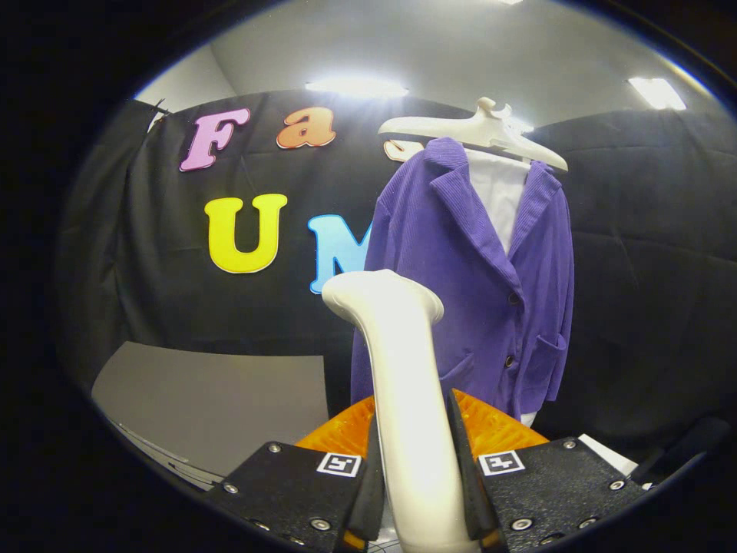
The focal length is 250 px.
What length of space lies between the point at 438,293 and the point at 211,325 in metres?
0.901

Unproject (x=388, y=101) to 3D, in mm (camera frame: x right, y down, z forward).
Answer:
(33, -917, 884)

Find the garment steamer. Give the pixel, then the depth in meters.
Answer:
[404, 385], 0.105 meters

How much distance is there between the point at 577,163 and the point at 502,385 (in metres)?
0.955

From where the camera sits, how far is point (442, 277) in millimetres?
343

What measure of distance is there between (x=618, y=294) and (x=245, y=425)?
980 mm

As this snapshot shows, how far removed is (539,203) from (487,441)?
15.83 inches

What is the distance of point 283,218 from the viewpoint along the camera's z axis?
88.3 cm

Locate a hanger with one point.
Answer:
(474, 133)

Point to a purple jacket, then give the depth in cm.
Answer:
[489,292], 34.3 cm

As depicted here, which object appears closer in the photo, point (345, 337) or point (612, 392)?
point (612, 392)

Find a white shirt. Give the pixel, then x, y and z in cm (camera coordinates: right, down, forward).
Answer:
(499, 200), at (20.2, -14.3, 34.5)

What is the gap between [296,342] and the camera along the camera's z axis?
94.7cm

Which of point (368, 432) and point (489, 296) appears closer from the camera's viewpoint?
point (368, 432)

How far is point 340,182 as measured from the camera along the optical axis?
90.2cm

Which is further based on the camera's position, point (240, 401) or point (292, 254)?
point (292, 254)

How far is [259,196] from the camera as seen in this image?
84.5cm

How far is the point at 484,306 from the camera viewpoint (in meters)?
0.348

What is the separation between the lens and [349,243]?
93.5cm

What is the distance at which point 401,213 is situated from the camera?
337 millimetres

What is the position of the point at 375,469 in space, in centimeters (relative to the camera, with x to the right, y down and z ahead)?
(-0.2, 7.7, 6.3)
